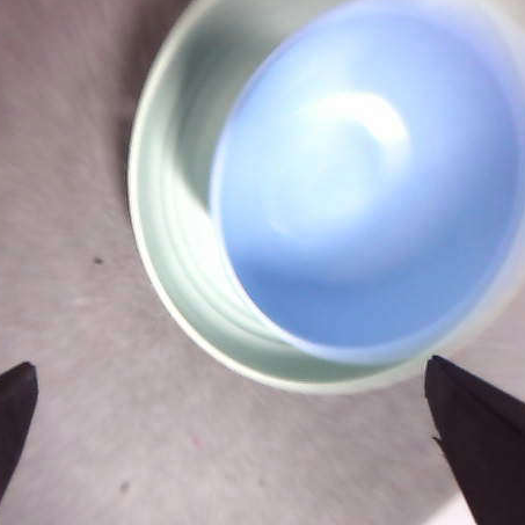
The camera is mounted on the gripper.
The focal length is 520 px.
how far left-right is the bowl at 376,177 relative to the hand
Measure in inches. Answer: 2.6 to the right
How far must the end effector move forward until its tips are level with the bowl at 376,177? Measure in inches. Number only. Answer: 5.5
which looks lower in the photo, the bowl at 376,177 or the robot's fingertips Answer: the robot's fingertips
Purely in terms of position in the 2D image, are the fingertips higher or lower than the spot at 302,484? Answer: higher
